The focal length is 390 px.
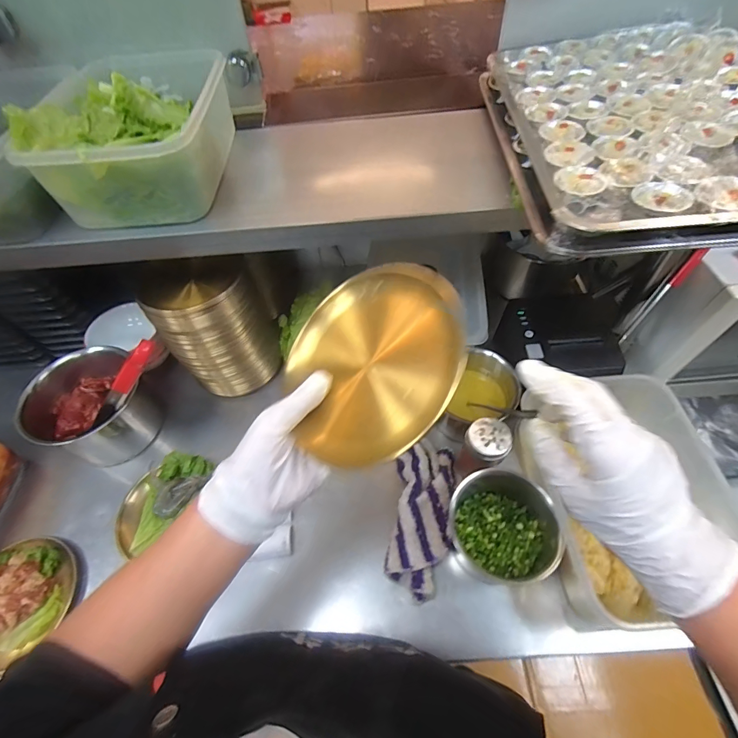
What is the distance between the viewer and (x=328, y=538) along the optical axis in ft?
1.948

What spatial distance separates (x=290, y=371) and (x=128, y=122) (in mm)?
451

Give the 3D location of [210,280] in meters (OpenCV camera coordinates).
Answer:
(-0.261, -0.147, 0.646)

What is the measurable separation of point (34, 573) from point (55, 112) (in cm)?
63.1

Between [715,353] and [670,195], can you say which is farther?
[715,353]

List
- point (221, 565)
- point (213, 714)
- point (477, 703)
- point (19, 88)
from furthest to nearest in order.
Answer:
point (19, 88), point (221, 565), point (477, 703), point (213, 714)

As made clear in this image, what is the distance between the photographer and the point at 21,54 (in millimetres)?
593

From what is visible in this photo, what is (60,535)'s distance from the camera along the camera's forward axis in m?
0.612

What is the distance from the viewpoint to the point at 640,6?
2.069 ft

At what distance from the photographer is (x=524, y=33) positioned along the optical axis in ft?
2.098

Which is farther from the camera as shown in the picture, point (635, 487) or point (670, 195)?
point (670, 195)

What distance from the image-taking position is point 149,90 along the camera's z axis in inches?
23.62

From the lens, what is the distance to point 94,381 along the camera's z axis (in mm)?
706

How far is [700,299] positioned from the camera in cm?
61.7

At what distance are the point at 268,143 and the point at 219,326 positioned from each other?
33.3 cm

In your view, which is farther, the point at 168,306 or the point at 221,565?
the point at 168,306

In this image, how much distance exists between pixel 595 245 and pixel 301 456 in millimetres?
366

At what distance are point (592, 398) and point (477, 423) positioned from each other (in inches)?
10.98

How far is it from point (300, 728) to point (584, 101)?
0.718m

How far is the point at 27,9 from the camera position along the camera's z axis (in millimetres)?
573

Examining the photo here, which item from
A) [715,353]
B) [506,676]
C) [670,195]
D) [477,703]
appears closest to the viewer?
[477,703]

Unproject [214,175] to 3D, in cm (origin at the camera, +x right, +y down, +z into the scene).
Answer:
(-21.4, -26.8, 54.2)

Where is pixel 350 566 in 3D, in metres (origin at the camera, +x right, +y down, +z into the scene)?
(-0.027, 0.288, 0.571)
